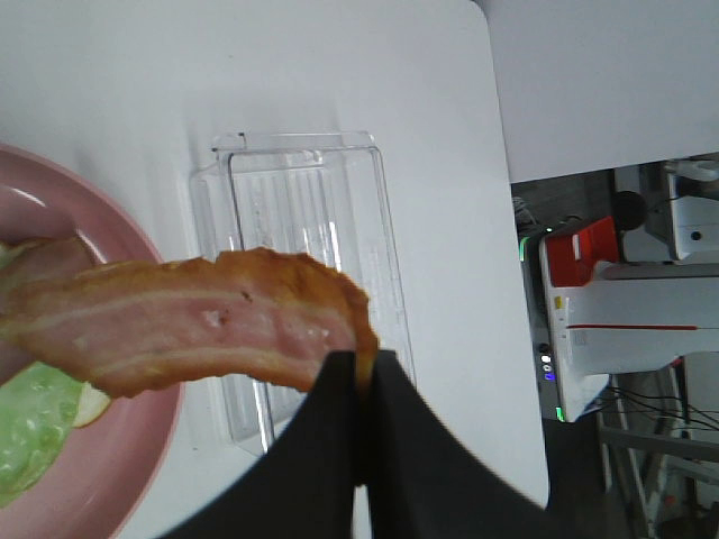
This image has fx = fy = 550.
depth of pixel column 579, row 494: 2.15m
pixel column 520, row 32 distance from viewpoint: 0.61m
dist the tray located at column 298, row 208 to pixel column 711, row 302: 1.39m
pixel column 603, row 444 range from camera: 2.31m
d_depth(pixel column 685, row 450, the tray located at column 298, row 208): 1.78m
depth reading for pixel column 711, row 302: 1.42m
